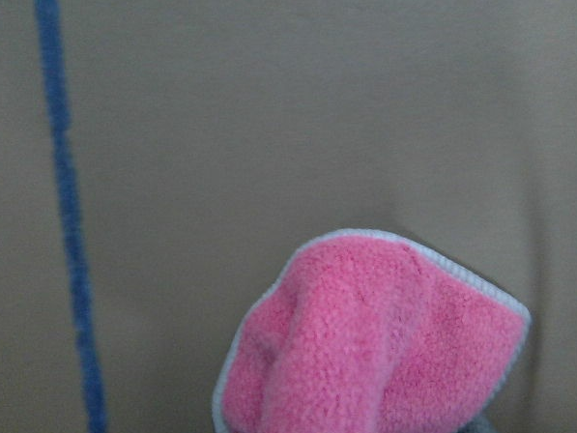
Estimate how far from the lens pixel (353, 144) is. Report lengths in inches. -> Around 6.9 inches.
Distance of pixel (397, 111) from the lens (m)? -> I'd say 0.171 metres.
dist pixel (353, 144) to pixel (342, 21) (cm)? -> Roughly 4.6 centimetres.
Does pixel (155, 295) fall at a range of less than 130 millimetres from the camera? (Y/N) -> N.
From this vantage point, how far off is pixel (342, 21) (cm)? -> Roughly 16.7 centimetres from the viewpoint.
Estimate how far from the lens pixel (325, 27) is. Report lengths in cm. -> About 16.8 centimetres from the camera.
